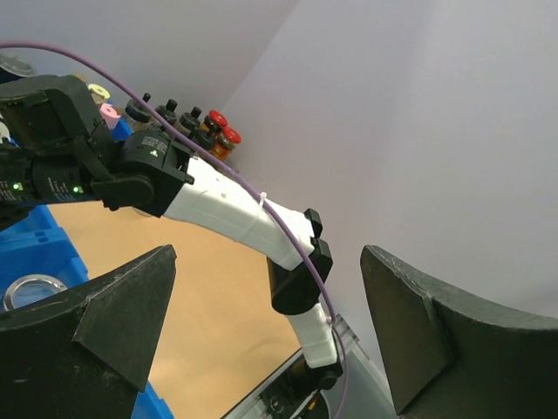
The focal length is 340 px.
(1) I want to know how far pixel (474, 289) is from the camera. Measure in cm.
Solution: 77 cm.
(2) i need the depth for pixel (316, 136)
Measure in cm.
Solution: 94 cm.
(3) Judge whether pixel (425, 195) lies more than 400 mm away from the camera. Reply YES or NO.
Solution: YES.
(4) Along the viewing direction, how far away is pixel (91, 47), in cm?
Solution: 70 cm.
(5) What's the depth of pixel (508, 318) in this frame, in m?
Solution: 0.07 m.
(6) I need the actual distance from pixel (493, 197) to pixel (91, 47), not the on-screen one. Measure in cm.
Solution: 91 cm.
